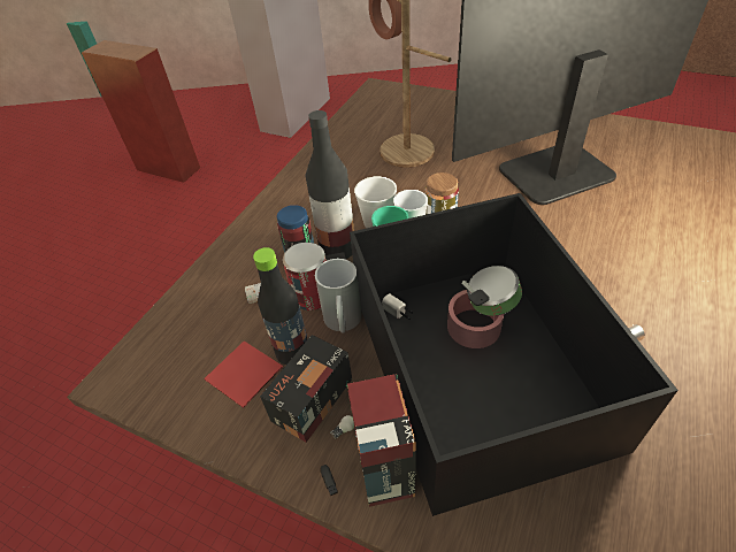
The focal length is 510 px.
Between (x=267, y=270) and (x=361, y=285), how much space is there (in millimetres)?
182

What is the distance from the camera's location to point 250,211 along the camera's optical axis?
1154mm

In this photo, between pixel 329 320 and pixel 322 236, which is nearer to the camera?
pixel 329 320

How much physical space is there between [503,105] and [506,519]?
0.72 metres

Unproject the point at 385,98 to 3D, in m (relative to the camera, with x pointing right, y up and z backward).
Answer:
(0.052, 0.514, -1.472)

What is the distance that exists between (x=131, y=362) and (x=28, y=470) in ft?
3.47

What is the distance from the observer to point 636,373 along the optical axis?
65.6 cm

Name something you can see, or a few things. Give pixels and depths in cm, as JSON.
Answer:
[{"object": "box", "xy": [307, 388], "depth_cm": 73.7}, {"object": "charger", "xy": [395, 306], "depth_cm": 89.2}, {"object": "cup", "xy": [374, 192], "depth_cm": 108.1}]

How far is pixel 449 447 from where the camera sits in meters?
0.74

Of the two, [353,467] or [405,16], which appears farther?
[405,16]

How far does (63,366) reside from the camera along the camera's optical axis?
6.081 ft

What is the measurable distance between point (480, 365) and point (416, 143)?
25.80 inches

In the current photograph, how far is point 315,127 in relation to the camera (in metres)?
0.83

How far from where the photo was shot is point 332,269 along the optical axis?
881 millimetres

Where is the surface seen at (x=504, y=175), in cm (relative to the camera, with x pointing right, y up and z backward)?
(31.5, 23.3, -117.7)

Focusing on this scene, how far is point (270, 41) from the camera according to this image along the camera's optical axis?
8.028ft

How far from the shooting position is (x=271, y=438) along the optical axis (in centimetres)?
77.0

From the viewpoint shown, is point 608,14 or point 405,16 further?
point 405,16
